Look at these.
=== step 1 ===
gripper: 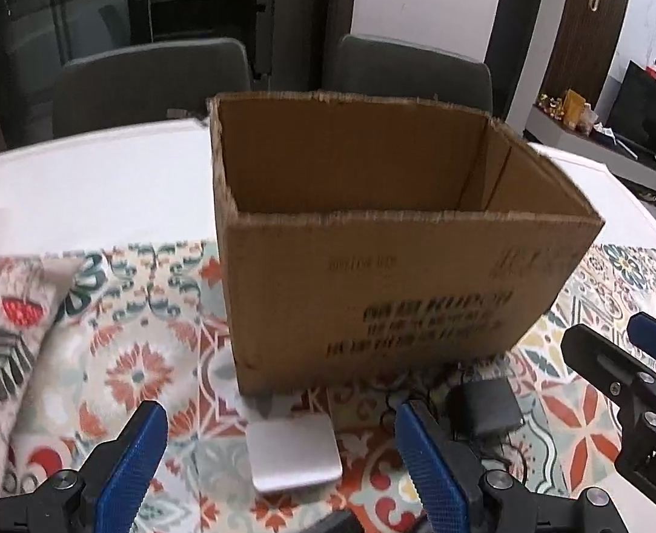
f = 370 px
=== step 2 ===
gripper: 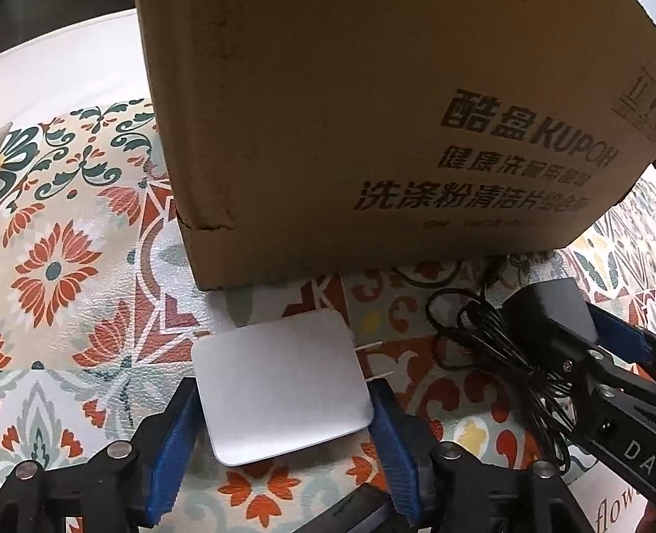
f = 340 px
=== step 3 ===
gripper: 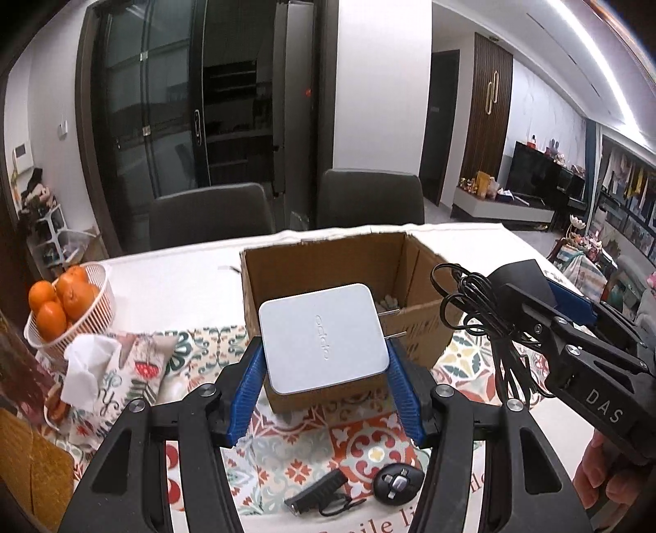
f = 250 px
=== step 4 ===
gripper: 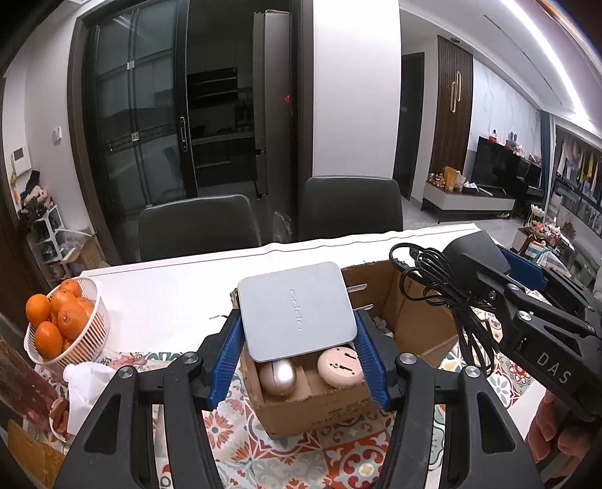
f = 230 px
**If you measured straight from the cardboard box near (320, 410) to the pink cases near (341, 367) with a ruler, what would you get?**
0.112 metres.

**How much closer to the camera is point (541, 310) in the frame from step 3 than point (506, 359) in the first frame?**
0.201 metres.

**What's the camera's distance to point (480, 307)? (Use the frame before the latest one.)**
0.121 metres.

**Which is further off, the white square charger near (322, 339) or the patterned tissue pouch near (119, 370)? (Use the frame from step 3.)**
The patterned tissue pouch.

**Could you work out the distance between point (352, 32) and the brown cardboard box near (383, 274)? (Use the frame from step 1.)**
1.318 metres.

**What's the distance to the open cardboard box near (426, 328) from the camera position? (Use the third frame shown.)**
0.240 metres.

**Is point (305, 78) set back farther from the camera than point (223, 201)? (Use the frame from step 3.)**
Yes.

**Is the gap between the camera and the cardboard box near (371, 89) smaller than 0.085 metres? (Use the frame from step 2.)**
Yes.

